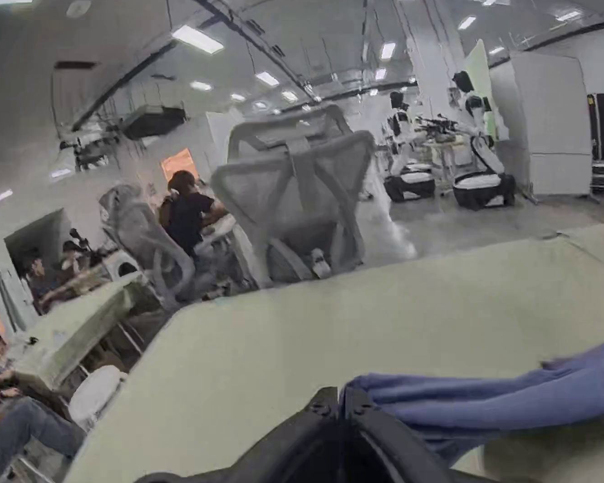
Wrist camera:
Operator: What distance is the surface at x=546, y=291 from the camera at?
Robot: approximately 17 inches
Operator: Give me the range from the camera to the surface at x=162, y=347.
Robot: approximately 31 inches
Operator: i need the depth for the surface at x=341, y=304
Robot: approximately 28 inches
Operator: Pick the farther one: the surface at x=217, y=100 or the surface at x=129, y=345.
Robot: the surface at x=217, y=100
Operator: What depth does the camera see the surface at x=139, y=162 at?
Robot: approximately 241 inches
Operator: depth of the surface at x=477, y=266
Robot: approximately 26 inches
